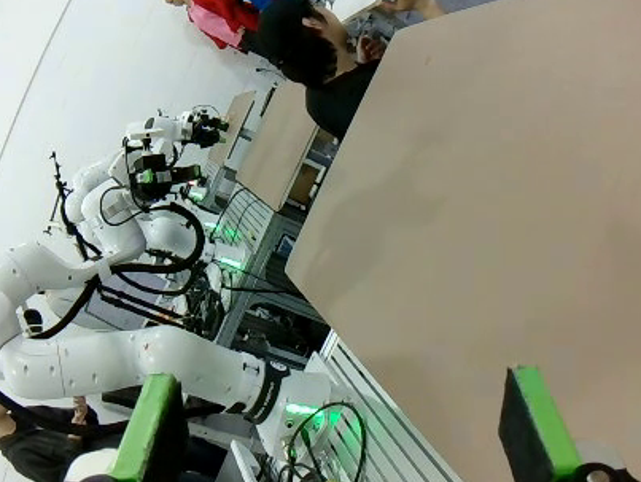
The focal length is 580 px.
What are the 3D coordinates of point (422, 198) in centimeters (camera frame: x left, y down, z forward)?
(-15.0, -6.3, 84.2)

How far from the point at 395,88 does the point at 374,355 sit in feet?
1.83

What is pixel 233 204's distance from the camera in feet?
9.15

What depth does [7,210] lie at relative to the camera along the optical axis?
4419mm

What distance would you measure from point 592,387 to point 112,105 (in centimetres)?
480.3

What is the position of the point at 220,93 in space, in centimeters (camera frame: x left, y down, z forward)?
(90.3, -132.7, 504.1)

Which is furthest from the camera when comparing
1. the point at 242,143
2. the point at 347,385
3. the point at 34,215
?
the point at 34,215

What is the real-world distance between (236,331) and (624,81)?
2.02 m

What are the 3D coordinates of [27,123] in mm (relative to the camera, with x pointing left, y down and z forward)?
(2436, -965, 4328)

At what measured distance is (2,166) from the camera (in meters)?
4.32

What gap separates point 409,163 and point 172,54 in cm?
432.7

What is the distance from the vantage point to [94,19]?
434.4cm

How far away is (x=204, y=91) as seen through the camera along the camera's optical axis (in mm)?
4966

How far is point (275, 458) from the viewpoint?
3.907 feet

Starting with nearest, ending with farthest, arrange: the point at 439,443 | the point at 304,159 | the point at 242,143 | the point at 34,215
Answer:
1. the point at 439,443
2. the point at 304,159
3. the point at 242,143
4. the point at 34,215

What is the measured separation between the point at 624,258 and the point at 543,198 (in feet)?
0.48

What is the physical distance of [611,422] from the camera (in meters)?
0.41

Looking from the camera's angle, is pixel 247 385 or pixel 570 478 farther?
pixel 247 385

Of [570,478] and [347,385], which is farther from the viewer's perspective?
[347,385]

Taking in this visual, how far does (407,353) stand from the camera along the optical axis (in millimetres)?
711

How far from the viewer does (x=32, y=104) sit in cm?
430.9

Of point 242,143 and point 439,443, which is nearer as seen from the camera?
point 439,443

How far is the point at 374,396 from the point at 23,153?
14.328ft
